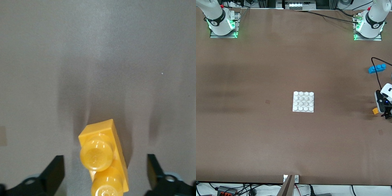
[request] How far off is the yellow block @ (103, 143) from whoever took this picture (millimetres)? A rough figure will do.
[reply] approximately 128 millimetres
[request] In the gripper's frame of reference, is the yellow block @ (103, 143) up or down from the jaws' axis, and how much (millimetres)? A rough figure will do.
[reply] up by 30 millimetres
